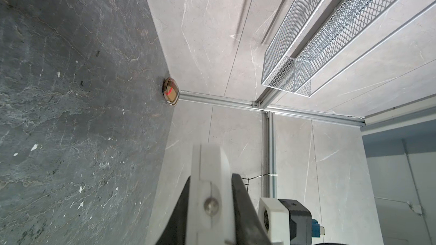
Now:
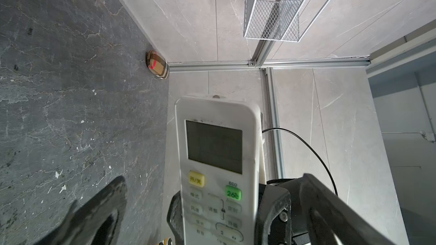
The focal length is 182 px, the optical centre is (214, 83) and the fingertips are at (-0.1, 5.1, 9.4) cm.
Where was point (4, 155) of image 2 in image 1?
[53, 163]
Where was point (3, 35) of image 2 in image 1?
[81, 55]
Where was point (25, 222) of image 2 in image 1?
[48, 235]
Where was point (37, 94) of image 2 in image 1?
[88, 108]
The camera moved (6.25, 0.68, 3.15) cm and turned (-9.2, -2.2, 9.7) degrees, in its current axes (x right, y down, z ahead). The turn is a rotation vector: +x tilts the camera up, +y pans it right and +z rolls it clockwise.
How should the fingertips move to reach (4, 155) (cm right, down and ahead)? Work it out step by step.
Same point in image 1: (53, 163)
Lens distortion: small
Without the rotation = (53, 163) rotated by (9.2, 2.2, -9.7) degrees = (86, 151)
Parallax in x = 86 - 4 = 82 px
Pixels from centre = 86 - 214 = -128 px
Depth = (focal length × move right - pixels from centre × move ahead) / parallax = (182 × 6.25 - (-128) × 3.15) / 82 = (1137.5 - (-403.2)) / 82 = 1540.7 / 82 = 18.8 cm
Right of the camera ≈ -21.9 cm
Down from the camera ≈ 7.0 cm
From the fingertips = (right, down, depth) - fingertips = (-21.9, 7.0, 18.8) - (-0.1, 5.1, 9.4) = (-21.8, 1.9, 9.4) cm
Between the fingers? no
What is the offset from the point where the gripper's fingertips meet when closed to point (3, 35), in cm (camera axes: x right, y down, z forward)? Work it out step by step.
Same point in image 1: (81, 55)
Lens distortion: small
Without the rotation = (81, 55) rotated by (9.2, 2.2, -9.7) degrees = (83, 48)
Parallax in x = 83 - 3 = 80 px
Pixels from centre = 83 - 214 = -131 px
Depth = (focal length × move right - pixels from centre × move ahead) / parallax = (182 × 6.25 - (-131) × 3.15) / 80 = (1137.5 - (-412.65)) / 80 = 1550.15 / 80 = 19.4 cm
Right of the camera ≈ -22.7 cm
Down from the camera ≈ -4.8 cm
From the fingertips = (right, down, depth) - fingertips = (-22.7, -4.8, 19.4) - (-0.1, 5.1, 9.4) = (-22.6, -9.9, 10.0) cm
Between the fingers? no
